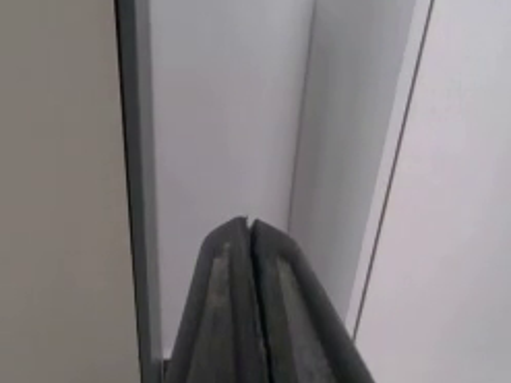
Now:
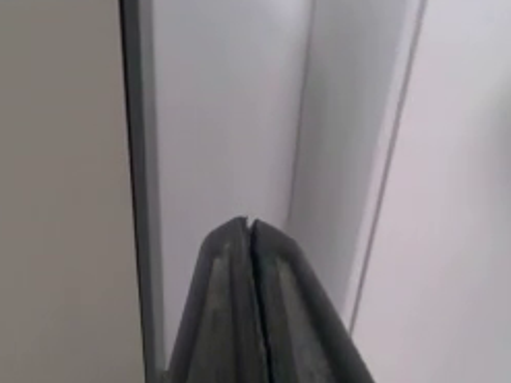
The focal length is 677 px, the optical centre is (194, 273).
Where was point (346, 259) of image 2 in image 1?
[358, 228]
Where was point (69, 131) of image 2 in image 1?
[54, 78]
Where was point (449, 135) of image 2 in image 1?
[476, 84]
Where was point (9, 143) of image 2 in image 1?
out of view
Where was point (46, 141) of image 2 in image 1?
[29, 89]
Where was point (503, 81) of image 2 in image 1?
out of view
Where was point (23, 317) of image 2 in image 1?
[7, 291]
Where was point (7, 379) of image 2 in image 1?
out of view
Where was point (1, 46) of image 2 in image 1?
out of view
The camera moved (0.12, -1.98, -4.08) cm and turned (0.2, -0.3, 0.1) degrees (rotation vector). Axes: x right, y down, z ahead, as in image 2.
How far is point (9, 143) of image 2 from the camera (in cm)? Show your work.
Match in image 1: out of view, so can't triangulate
Depth ≈ 41.8 cm
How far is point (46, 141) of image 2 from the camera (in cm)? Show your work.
Match in image 1: (29, 89)
Lens distortion: small
Without the rotation = (29, 89) rotated by (-0.2, 0.3, -0.1) degrees = (33, 92)
Parallax in y = 92 - 141 = -49 px
Pixels from centre = 92 - 273 = -181 px
Depth = (focal length * move down - pixels from centre * move ahead) / parallax = (677 * (-1.98) - (-181) * (-4.08)) / (-49) = (-1340.46 - 738.48) / (-49) = -2078.94 / (-49) = 42.4 cm
